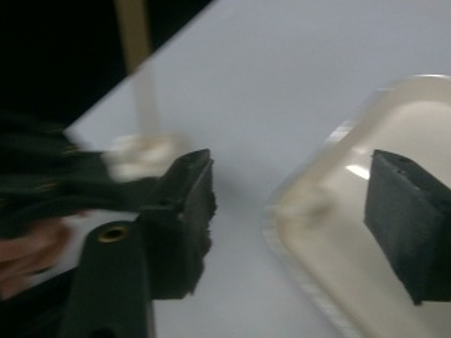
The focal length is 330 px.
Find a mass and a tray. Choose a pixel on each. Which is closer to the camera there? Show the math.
Mass: pixel (138, 157), depth ~ 13.9 cm
Tray: pixel (420, 97), depth ~ 21.4 cm
Compare the depths: 13.9 < 21.4
Closer: mass
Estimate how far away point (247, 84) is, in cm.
31.2
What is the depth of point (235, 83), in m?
0.32
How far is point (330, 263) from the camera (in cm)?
18.3
